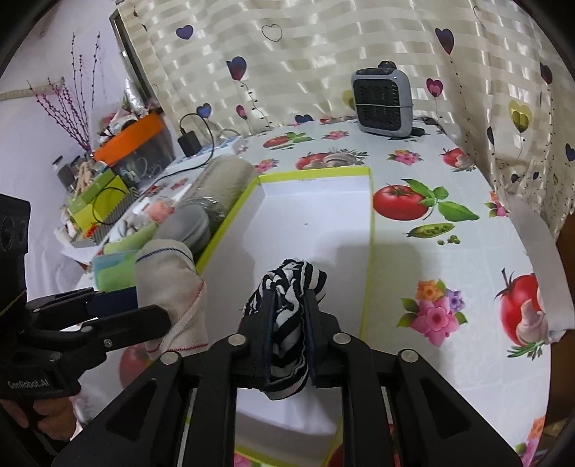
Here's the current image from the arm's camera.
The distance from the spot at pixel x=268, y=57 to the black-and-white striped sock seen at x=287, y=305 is 53.6 cm.
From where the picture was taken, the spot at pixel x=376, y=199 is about 23.9 cm away.
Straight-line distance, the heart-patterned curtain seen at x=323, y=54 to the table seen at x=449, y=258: 49.0 cm.
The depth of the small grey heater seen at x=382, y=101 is 30.3 cm.
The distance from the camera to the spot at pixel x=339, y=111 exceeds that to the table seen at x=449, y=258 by 31.8 cm.
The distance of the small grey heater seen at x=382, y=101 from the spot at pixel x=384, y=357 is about 39.4 cm.
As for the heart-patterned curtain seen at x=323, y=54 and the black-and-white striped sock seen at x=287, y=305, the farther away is the heart-patterned curtain.
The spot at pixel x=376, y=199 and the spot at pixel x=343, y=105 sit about 36.3 cm from each other.
